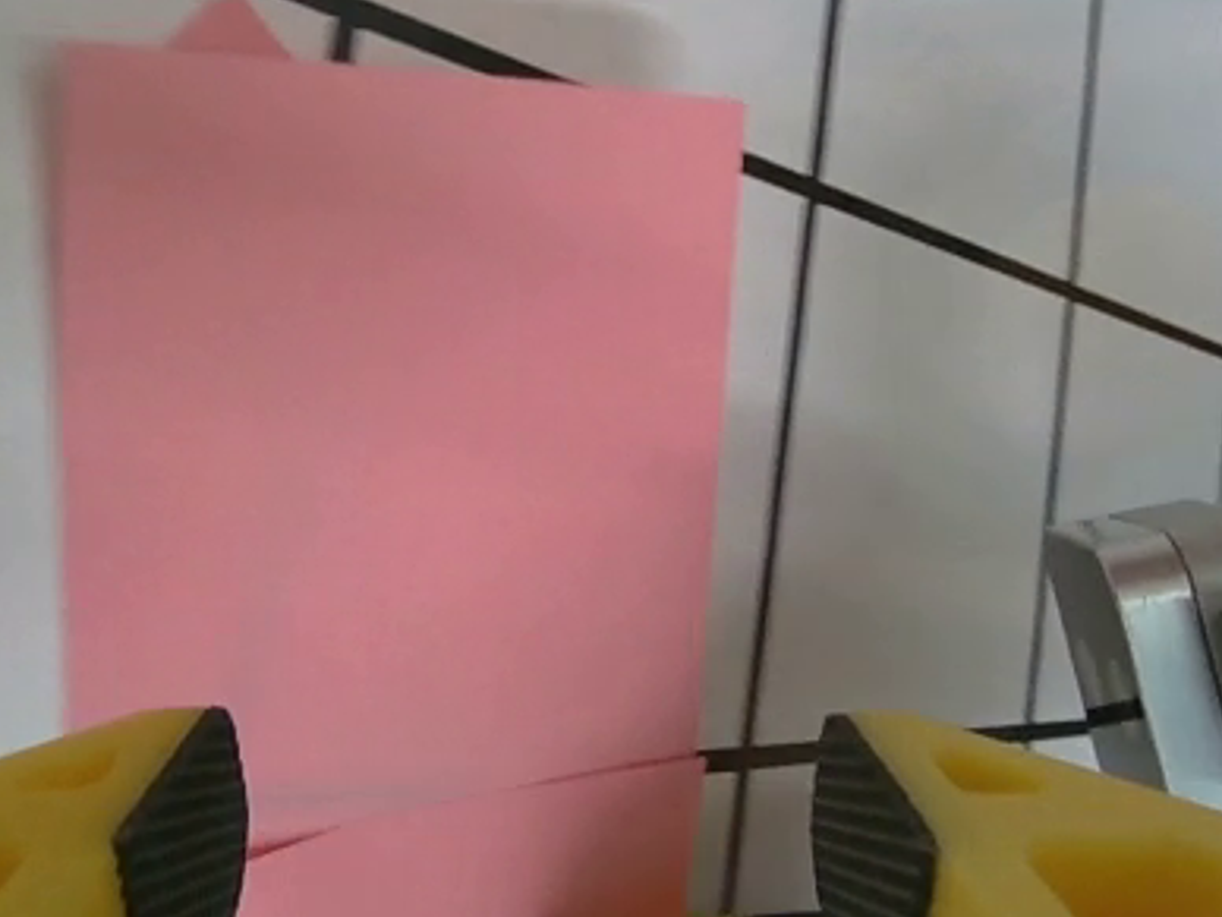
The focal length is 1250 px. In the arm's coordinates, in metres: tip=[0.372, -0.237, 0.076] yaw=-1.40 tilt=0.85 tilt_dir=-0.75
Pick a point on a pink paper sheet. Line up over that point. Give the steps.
Pink paper sheet: at (395, 319)
Spot straight below the gripper: (140, 615)
Offset right in the image ≈ 0.035 m
Offset up in the image ≈ 0.034 m
Image right, in the arm's axes = (cos(yaw), sin(yaw)) = (cos(-1.40), sin(-1.40)) = (0.170, -0.985)
Image up, in the arm's axes = (-sin(yaw), cos(yaw)) = (0.985, 0.170)
Move = offset right · image right + offset up · image up = 0.035 · (0.170, -0.985) + 0.034 · (0.985, 0.170) = (0.039, -0.029) m
Goal = tip + move = (0.372, -0.237) + (0.039, -0.029) = (0.411, -0.266) m
Length of the move = √(0.039² + (-0.029)²) = 0.049 m
Lined up before moving (within 0.02 m)? 0.049 ≥ 0.02, so no
